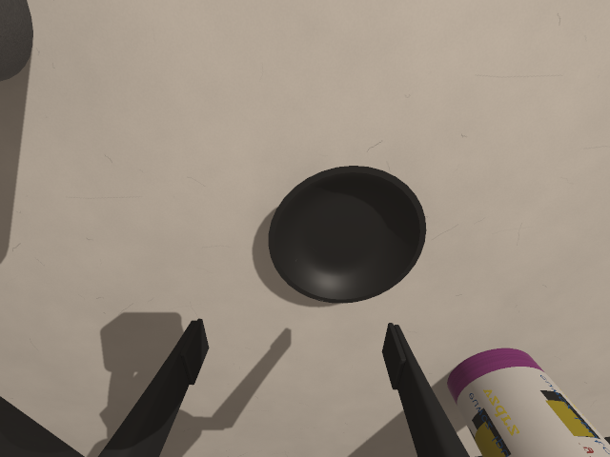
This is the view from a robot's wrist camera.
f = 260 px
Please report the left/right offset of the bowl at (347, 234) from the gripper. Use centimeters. right 3 centimeters
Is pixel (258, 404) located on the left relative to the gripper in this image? yes
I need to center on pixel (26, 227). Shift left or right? left
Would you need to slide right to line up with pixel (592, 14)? yes
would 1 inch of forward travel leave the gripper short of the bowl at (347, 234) yes
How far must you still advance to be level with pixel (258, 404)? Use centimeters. 6 centimeters
